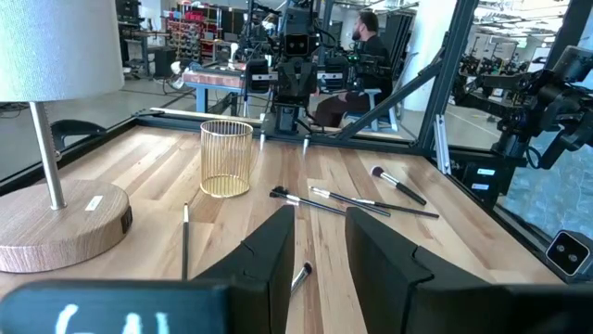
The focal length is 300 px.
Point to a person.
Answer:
[371, 42]

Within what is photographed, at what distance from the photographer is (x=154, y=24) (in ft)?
15.092

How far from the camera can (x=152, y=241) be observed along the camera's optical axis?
0.354 meters

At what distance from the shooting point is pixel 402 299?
0.209 feet

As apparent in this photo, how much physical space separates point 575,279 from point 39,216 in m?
0.624

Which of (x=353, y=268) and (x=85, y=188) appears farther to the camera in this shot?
(x=85, y=188)

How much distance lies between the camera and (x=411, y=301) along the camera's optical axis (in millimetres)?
60

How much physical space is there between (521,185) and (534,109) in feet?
8.915

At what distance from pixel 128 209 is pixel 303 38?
1.336ft

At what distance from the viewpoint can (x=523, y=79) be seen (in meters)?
0.716

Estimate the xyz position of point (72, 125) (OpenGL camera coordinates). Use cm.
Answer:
(-42.2, 8.2, -55.4)

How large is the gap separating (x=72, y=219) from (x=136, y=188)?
14.1cm

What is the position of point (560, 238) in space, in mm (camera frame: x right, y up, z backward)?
(340, -90, -386)

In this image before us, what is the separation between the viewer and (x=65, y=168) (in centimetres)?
48.7

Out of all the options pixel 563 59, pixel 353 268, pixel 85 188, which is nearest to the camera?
pixel 353 268

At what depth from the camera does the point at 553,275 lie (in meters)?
0.383

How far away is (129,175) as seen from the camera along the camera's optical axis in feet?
1.613
